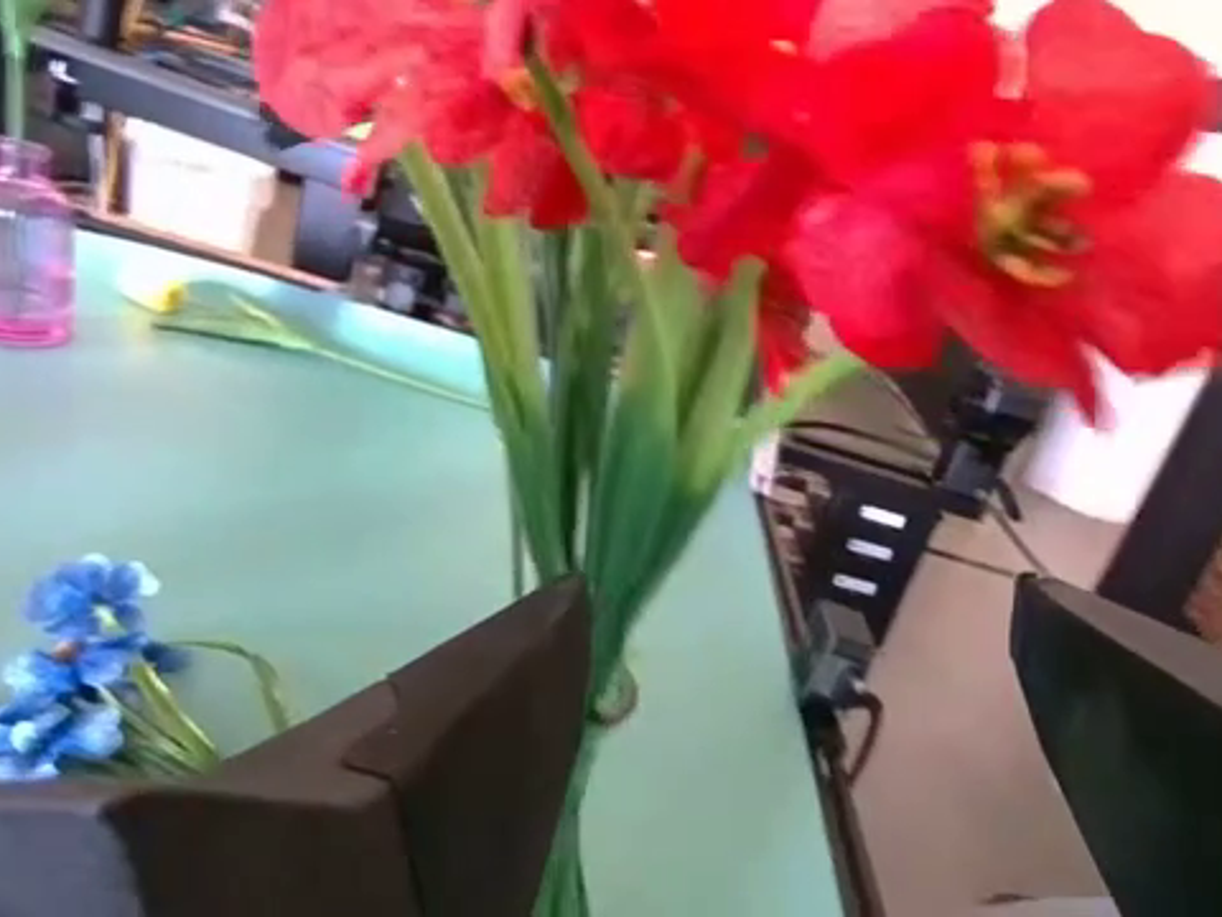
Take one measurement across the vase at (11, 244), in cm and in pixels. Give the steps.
Physical span: about 13.3 cm
Opposite edges: (9, 345), (14, 138)
Span in the image = sqrt((14 - 9)^2 + (345 - 138)^2) = 207 px
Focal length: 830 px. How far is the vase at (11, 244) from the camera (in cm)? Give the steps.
Depth = focal length * physical span / span in the image = 830 * 13.3 / 207 = 53.3 cm
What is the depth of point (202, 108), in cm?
100.3
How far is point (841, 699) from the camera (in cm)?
43.8
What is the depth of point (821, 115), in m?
0.084
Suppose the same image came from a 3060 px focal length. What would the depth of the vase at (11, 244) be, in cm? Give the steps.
Depth = focal length * physical span / span in the image = 3060 * 13.3 / 207 = 196.6 cm
